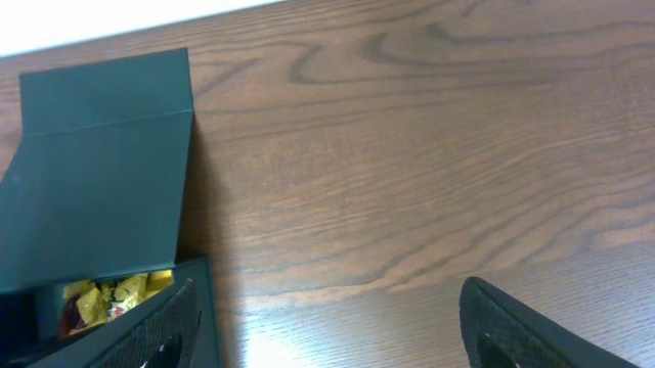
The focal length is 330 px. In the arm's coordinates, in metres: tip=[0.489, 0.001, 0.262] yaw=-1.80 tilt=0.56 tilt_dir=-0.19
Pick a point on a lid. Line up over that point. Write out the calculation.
Lid: at (92, 184)
Spot straight below the gripper: (331, 247)
Gap right in the picture ≈ -0.243 m
Gap up in the picture ≈ 0.063 m
Picture right, in the arm's axes = (cos(yaw), sin(yaw)) = (cos(-1.80), sin(-1.80)) = (-0.227, -0.974)
Picture up, in the arm's axes = (-sin(yaw), cos(yaw)) = (0.974, -0.227)
Move = gap right · picture right + gap up · picture up = -0.243 · (-0.227, -0.974) + 0.063 · (0.974, -0.227) = (0.117, 0.222) m
Target = tip + move = (0.489, 0.001) + (0.117, 0.222) = (0.606, 0.223) m
Distance to move = √(0.117² + 0.222²) = 0.251 m
Lined up to begin with (within 0.02 m)? 0.251 ≥ 0.02, so no
